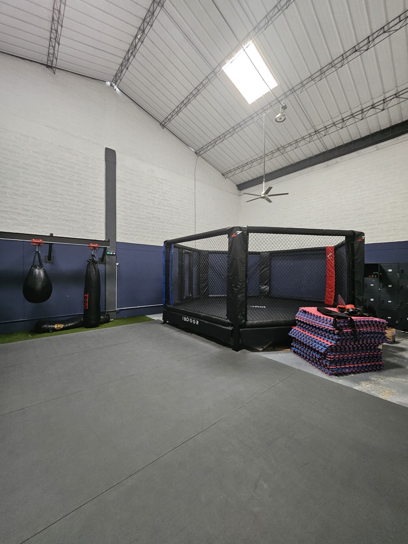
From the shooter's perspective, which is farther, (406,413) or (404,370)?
(404,370)

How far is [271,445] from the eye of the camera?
1.44 metres

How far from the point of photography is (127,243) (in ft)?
19.4

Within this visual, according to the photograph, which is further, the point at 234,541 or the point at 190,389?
the point at 190,389

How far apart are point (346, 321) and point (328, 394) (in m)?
0.96

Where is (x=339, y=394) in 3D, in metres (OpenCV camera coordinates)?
(1.28, 1.16, 2.06)

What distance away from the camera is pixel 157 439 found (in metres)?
1.50

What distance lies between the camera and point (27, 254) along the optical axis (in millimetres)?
4449

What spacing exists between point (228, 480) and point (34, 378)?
226 cm

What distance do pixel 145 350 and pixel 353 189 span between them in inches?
266

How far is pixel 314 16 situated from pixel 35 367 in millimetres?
7024

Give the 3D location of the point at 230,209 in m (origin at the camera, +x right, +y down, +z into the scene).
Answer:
(1.08, -2.53, 8.79)

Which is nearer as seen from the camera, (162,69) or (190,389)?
(190,389)

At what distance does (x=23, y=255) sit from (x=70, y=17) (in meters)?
4.58

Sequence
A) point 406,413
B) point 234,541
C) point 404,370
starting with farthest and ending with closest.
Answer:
point 404,370
point 406,413
point 234,541

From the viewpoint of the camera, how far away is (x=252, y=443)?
145 centimetres

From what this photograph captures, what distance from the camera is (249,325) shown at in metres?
3.24

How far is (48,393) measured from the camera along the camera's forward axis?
207 centimetres

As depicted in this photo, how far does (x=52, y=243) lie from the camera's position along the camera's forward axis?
4598mm

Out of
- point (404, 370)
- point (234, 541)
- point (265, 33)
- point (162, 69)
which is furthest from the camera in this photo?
point (162, 69)

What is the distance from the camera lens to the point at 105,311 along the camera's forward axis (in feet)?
18.0

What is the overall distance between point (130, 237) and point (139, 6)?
4561mm

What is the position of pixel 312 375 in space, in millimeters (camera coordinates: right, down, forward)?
(1217, 1166, 2459)
